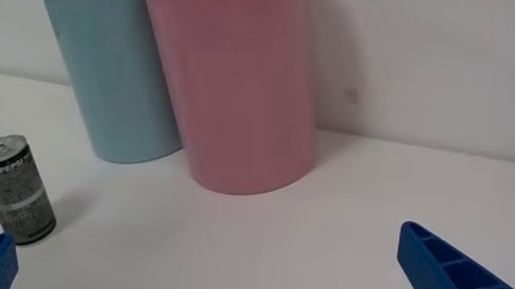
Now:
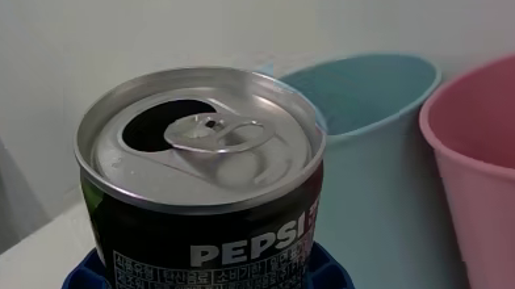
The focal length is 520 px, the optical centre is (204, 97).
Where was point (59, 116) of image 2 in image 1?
out of view
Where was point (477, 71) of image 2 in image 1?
out of view
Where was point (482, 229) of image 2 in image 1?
[157, 32]
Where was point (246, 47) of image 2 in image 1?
out of view
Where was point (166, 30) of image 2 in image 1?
out of view
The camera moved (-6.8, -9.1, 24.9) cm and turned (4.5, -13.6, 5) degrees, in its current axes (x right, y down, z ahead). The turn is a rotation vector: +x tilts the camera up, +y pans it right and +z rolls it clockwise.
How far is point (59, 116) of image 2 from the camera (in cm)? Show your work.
Same point in image 1: out of view, so can't triangulate
Depth ≈ 106.3 cm
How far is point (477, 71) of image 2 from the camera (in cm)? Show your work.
Same point in image 1: out of view, so can't triangulate
Depth ≈ 32.9 cm
